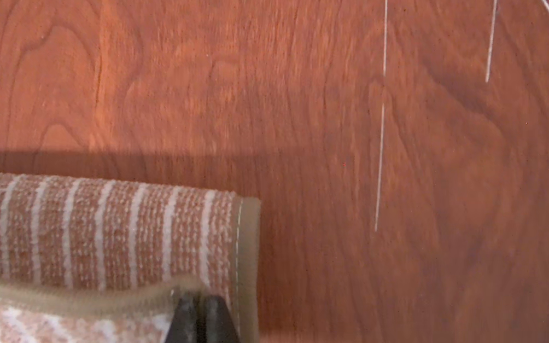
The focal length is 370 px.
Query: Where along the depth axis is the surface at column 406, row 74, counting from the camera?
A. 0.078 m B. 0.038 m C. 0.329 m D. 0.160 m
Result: D
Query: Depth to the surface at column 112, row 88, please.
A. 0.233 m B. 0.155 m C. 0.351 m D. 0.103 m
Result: B
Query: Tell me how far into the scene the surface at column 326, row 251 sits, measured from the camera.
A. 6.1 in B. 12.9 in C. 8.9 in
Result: A
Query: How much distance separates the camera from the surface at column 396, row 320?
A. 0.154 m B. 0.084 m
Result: A
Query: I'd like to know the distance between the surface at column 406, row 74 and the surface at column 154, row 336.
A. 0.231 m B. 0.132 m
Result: B
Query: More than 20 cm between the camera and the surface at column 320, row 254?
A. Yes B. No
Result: B
